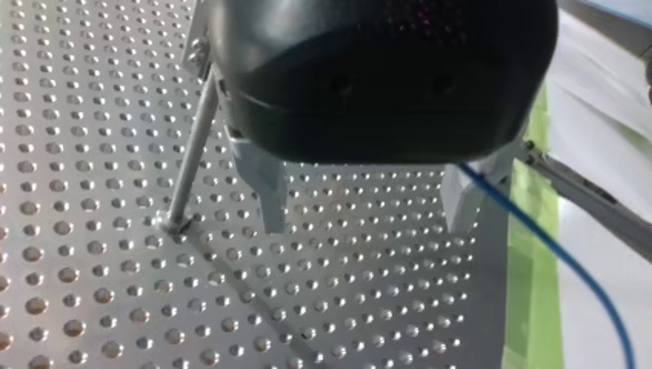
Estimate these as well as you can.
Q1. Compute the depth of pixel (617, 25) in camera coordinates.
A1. 1.03 metres.

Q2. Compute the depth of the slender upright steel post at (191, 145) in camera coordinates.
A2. 0.23 metres.

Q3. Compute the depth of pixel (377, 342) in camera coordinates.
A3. 0.28 metres.

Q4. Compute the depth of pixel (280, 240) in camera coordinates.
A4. 0.30 metres.

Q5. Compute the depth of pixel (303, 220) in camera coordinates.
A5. 0.32 metres.

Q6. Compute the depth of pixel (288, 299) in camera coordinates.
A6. 0.27 metres.

